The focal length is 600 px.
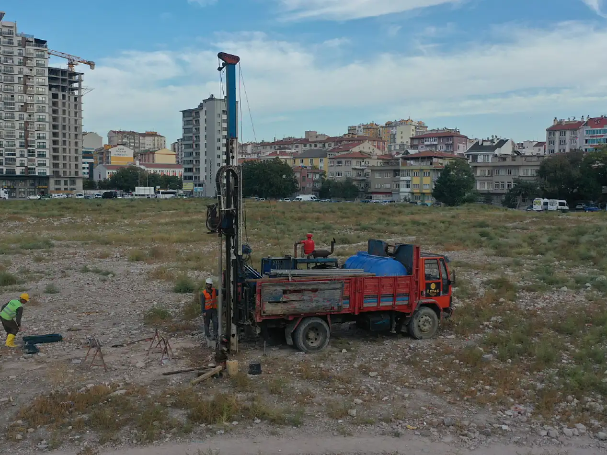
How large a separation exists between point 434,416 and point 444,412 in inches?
11.2

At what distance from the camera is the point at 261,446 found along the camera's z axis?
8.65 m

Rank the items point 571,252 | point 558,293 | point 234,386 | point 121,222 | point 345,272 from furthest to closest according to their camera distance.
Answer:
point 121,222, point 571,252, point 558,293, point 345,272, point 234,386

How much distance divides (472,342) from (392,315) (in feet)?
6.51

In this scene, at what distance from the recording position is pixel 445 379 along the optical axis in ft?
38.5

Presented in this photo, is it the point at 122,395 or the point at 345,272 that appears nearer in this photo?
the point at 122,395

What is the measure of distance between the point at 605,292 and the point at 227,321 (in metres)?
14.2

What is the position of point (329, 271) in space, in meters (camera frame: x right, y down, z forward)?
(0.57, 0.98, 13.57)

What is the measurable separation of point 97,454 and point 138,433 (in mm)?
733

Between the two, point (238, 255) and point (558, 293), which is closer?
point (238, 255)

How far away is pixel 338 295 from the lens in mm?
13000

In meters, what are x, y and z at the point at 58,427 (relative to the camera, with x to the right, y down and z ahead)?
(-3.67, 3.01, 8.91)

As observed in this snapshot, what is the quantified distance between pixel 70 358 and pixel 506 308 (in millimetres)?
12051

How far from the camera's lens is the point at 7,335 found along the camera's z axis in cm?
1353

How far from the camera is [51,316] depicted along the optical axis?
53.3 ft

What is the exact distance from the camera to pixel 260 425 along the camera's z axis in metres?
9.34

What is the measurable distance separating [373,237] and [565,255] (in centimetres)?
1253

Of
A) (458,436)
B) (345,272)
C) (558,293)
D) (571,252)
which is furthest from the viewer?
(571,252)

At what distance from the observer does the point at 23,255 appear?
94.7 feet

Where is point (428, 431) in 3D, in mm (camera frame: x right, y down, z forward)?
(1906, 3116, 9337)

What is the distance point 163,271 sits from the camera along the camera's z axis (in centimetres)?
2328

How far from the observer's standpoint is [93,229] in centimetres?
4360

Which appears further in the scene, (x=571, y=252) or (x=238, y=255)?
(x=571, y=252)
